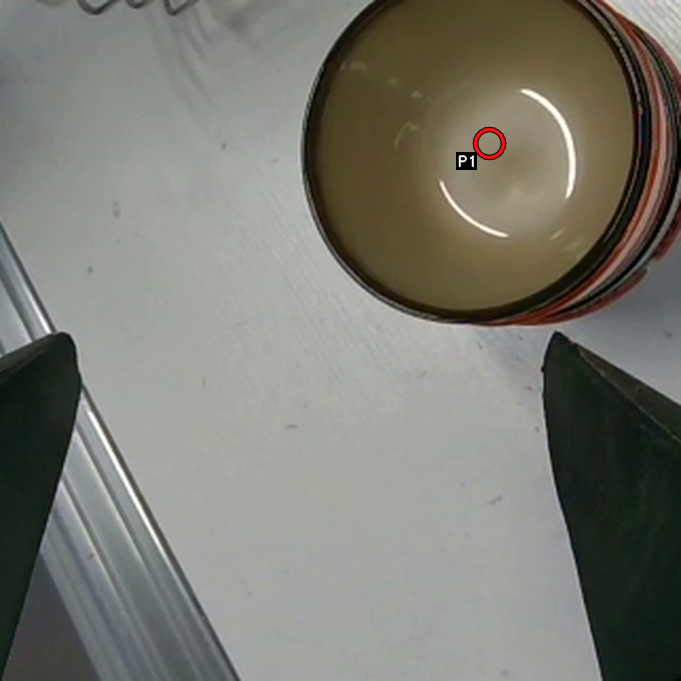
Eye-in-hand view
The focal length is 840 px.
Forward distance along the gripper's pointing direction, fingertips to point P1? 0.146 meters.
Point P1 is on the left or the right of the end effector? Right.
